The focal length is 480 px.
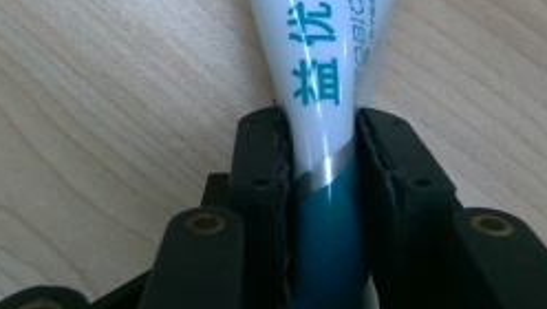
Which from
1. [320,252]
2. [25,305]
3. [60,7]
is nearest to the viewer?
[25,305]

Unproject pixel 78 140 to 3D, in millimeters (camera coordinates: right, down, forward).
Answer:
(-45, -3, 110)

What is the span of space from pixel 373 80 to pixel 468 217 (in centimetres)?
5.0

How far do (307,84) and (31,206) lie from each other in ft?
0.230

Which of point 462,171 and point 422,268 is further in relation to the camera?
point 462,171

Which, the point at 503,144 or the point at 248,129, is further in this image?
the point at 503,144

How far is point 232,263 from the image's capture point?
6.2cm

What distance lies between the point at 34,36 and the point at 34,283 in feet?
0.183

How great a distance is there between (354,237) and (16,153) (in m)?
0.077

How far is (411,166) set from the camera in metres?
0.077

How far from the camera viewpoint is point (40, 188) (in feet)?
0.358

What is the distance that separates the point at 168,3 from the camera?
0.112 metres

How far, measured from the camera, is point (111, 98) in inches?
4.35

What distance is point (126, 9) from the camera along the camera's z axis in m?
0.111

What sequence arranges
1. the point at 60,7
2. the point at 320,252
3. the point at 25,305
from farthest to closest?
the point at 60,7
the point at 320,252
the point at 25,305

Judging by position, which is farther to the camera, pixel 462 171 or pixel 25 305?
pixel 462 171

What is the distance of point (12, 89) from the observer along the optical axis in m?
0.108

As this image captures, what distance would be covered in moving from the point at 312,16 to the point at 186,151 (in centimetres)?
4.8

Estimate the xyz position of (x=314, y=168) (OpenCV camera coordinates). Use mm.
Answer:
(7, 2, 84)

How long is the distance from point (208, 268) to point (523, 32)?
0.344 feet

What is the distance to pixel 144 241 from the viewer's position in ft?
0.367

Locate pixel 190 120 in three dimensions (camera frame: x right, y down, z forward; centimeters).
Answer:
(-1.9, -0.8, 11.2)

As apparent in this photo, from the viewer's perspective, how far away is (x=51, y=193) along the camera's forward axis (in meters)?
0.109
